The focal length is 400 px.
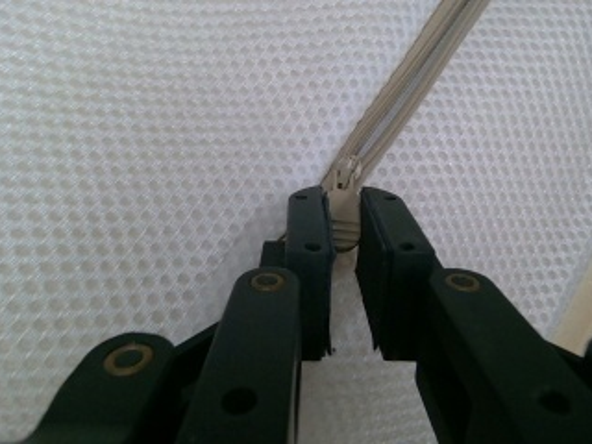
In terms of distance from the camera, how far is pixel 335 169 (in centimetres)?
12.2

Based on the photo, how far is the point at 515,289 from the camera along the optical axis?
126 mm

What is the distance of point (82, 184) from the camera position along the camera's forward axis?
0.114 m

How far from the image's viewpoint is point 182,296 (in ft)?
0.375

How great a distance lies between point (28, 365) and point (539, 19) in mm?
194

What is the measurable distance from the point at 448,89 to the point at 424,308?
87mm

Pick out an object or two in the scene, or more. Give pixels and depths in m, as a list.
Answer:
- zipper [404,102]: 0.128 m

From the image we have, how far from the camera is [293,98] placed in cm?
12.4

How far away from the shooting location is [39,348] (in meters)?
0.108

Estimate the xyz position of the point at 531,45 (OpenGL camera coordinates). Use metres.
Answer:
(0.083, 0.062, -0.137)

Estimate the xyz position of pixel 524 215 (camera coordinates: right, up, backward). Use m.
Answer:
(0.076, 0.002, -0.129)

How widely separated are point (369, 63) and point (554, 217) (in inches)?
3.16

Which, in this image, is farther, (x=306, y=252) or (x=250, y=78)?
(x=250, y=78)

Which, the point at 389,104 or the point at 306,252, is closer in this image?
the point at 306,252

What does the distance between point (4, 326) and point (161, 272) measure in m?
0.041

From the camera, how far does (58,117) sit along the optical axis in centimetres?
11.5

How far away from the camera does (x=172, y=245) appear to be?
0.378 feet
